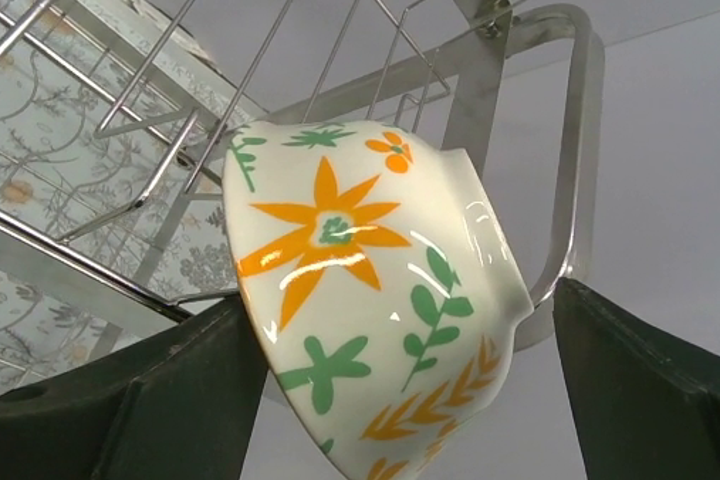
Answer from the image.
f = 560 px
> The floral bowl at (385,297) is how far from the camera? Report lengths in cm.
11.6 cm
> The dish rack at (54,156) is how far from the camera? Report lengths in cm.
45.3 cm
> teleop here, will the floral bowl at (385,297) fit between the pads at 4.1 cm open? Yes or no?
no
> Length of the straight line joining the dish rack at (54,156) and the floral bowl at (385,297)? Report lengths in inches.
17.7 in
